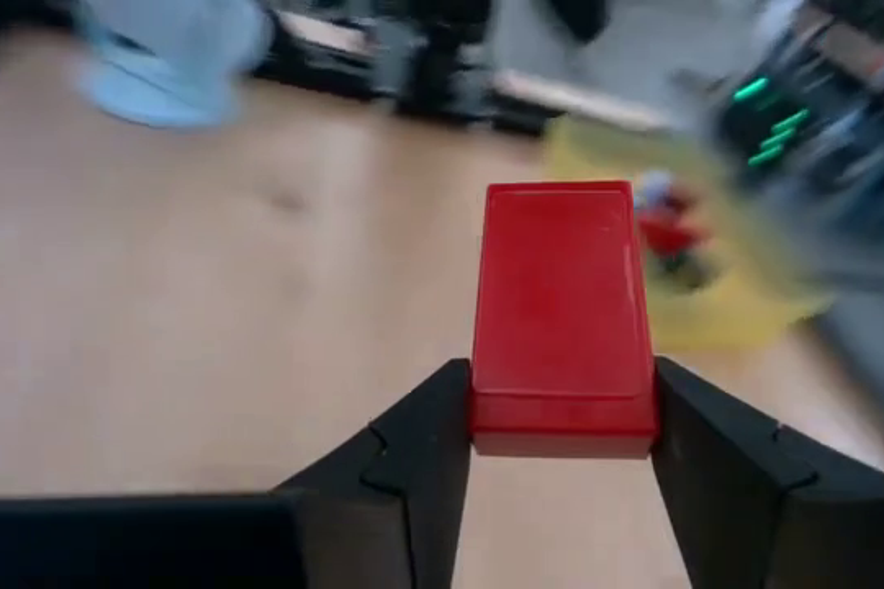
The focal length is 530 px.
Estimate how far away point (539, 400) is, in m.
0.096
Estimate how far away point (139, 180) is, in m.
0.370
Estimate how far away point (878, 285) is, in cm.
279.4
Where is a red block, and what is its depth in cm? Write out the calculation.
Position in the image: (565, 403)
Edges: (477, 319), (645, 319)
Span in pixels = 645 - 477 = 168 px
Physical span: about 3.3 cm
Distance from the camera = focal length * physical span / span in pixels = 530 * 3.3 / 168 = 10.4 cm
